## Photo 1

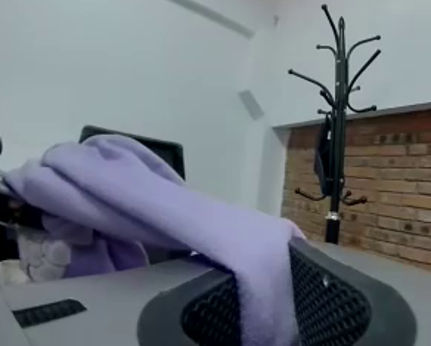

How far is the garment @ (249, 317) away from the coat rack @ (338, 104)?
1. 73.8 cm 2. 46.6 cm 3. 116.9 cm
1.
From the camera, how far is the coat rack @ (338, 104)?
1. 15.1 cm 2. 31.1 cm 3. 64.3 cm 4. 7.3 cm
3.
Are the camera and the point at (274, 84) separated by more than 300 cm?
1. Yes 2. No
2.
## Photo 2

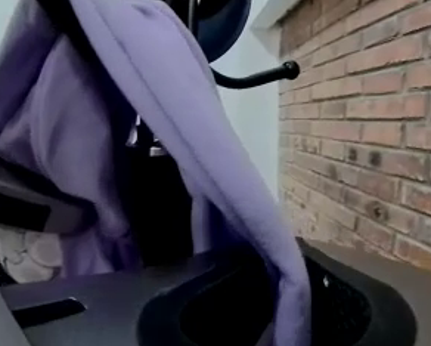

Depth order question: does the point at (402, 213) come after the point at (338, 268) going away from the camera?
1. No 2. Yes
2.
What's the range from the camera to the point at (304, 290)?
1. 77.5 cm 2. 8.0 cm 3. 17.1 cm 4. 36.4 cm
2.
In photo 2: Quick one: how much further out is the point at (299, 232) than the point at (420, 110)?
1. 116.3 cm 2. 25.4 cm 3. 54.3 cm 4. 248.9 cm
3.
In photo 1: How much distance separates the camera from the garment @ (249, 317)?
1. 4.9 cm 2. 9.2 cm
2.
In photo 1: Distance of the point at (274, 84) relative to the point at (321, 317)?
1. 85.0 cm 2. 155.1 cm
2.
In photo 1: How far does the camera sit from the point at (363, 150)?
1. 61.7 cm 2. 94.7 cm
2.
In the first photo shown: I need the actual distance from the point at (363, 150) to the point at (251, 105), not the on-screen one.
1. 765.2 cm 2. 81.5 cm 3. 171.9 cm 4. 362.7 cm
2.
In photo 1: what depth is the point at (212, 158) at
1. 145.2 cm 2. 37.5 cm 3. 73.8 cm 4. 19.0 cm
1.
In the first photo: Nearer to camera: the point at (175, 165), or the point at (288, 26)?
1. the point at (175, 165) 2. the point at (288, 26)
1.
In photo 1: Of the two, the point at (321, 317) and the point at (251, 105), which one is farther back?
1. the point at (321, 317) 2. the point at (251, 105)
2.
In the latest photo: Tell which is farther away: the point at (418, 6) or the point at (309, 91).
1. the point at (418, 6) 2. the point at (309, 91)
2.
